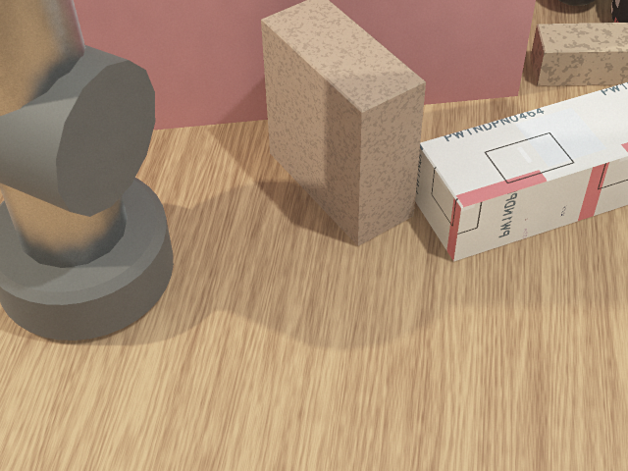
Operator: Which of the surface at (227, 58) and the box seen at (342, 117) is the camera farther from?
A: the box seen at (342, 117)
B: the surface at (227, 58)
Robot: B
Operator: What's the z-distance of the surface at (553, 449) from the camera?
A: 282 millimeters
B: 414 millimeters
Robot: B
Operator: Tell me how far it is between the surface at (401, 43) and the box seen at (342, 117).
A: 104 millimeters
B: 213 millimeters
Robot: A
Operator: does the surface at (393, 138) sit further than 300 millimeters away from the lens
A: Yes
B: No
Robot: A
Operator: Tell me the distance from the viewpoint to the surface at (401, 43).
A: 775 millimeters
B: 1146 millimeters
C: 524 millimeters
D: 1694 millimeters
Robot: C
